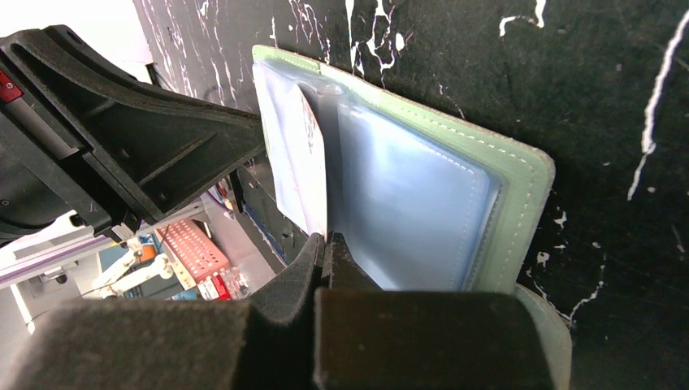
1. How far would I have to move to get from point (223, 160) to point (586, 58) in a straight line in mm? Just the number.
182
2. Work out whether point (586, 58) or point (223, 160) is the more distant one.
point (223, 160)
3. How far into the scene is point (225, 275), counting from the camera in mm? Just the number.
662
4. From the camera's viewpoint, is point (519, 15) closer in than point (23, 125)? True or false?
true
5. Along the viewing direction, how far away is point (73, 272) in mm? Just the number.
952
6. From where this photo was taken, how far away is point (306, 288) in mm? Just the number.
85
